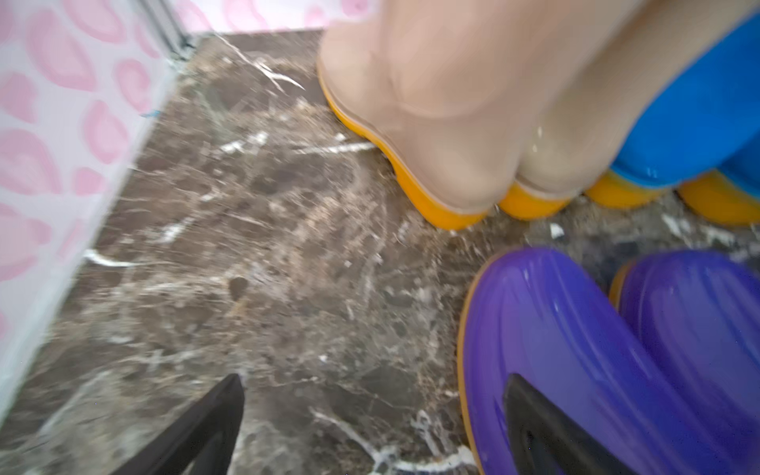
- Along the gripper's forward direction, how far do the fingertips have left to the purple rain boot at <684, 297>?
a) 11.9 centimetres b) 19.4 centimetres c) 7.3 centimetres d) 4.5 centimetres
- d)
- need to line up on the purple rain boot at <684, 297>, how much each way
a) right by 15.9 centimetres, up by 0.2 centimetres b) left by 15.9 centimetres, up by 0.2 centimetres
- a)
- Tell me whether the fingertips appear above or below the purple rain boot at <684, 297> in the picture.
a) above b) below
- b)
